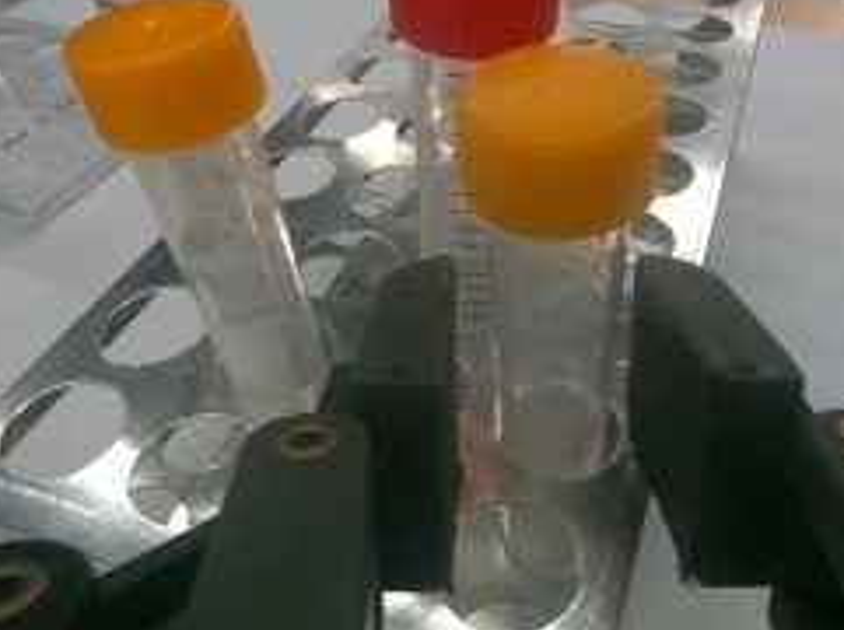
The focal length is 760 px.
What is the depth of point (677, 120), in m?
0.17
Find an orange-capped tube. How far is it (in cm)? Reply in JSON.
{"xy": [558, 103], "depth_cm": 6.6}
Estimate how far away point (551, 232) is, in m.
0.07
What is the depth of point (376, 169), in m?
0.16
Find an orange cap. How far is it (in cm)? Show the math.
Location: (162, 61)
Edges: (84, 101), (250, 46)
Size in the image = sqrt((250 - 84)**2 + (101 - 46)**2) = 175 px
Physical size ~ 2.0 cm
Depth = focal length * physical size / size in the image = 760 * 2.0 / 175 = 8.7 cm
